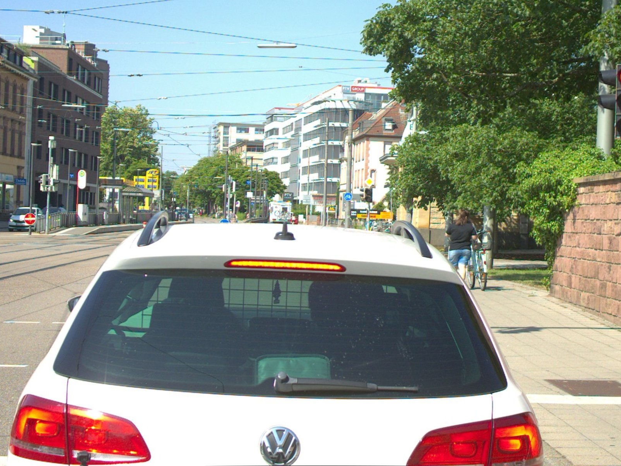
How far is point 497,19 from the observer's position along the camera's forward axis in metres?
26.4

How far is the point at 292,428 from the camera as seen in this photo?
3627mm

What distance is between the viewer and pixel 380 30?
27.7 meters

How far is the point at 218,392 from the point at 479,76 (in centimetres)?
2618

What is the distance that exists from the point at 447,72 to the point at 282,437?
26515 millimetres

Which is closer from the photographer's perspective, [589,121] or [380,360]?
[380,360]

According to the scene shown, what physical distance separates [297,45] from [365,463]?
55.1 m

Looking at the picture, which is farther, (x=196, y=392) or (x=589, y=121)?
(x=589, y=121)

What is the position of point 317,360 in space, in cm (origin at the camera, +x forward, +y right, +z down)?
(390, 2, 37)

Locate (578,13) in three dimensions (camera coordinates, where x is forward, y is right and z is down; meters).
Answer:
(25.72, 5.19, -4.22)

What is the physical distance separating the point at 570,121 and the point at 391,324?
37.9 metres

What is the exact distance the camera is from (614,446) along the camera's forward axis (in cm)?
851

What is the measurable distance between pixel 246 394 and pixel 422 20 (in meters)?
23.0

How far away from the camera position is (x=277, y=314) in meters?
3.91

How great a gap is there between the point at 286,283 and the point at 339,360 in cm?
29

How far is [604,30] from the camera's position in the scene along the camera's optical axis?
26395 mm

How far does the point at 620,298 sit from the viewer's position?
1879 cm

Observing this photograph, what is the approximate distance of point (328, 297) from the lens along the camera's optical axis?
3.90 m

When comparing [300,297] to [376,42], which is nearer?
[300,297]

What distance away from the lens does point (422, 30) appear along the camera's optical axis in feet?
90.7

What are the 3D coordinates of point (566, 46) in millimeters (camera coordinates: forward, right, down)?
(31008, 5984, -4316)

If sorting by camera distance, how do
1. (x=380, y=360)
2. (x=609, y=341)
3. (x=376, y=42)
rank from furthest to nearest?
(x=376, y=42)
(x=609, y=341)
(x=380, y=360)

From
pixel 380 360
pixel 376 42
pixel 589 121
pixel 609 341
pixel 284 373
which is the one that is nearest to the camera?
pixel 284 373
